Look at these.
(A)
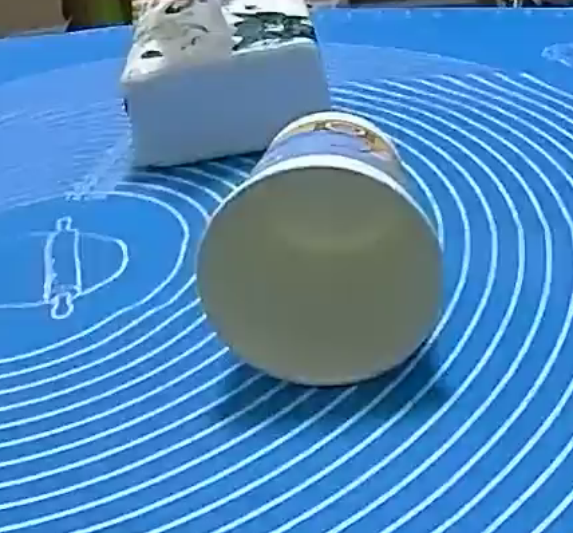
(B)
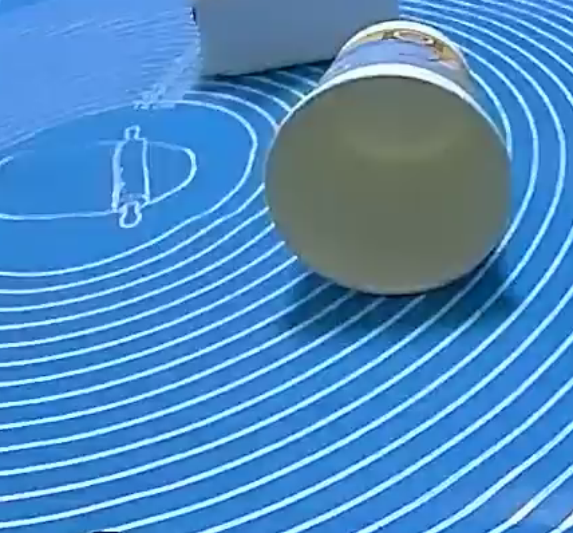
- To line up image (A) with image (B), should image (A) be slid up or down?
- Up
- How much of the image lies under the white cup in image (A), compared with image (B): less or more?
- Less
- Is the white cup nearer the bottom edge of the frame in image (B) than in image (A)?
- No
